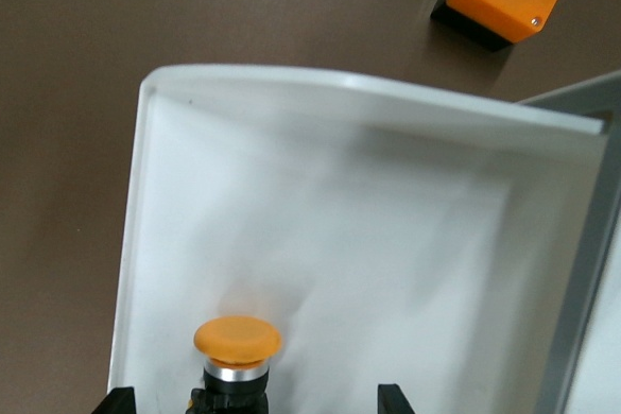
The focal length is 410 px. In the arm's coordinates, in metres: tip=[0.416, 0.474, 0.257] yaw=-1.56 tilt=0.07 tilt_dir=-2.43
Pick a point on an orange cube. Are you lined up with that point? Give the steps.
Orange cube: pixel (499, 7)
Spot straight below the gripper: (256, 380)
Offset right in the image ≈ 0.201 m
Offset up in the image ≈ 0.218 m
Image right, in the arm's axes = (cos(yaw), sin(yaw)) = (cos(-1.56), sin(-1.56)) = (0.011, -1.000)
Image up, in the arm's axes = (-sin(yaw), cos(yaw)) = (1.000, 0.011)
Move = offset right × image right + offset up × image up = 0.201 × (0.011, -1.000) + 0.218 × (1.000, 0.011) = (0.220, -0.199) m
New position = tip + move = (0.416, 0.474) + (0.220, -0.199) = (0.636, 0.275) m
Length of the move = √(0.220² + (-0.199)²) = 0.297 m
Lined up (within 0.02 m)? 0.297 ≥ 0.02, so no
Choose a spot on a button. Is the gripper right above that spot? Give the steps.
Button: pixel (231, 400)
Spot straight below the gripper: (256, 380)
Offset right in the image ≈ -0.010 m
Offset up in the image ≈ -0.008 m
Image right, in the arm's axes = (cos(yaw), sin(yaw)) = (cos(-1.56), sin(-1.56)) = (0.011, -1.000)
Image up, in the arm's axes = (-sin(yaw), cos(yaw)) = (1.000, 0.011)
Move = offset right × image right + offset up × image up = -0.010 × (0.011, -1.000) + (-0.008) × (1.000, 0.011) = (-0.008, 0.010) m
New position = tip + move = (0.416, 0.474) + (-0.008, 0.010) = (0.408, 0.484) m
Length of the move = √((-0.008)² + 0.010²) = 0.013 m
Lined up (within 0.02 m)? 0.013 < 0.02, so yes
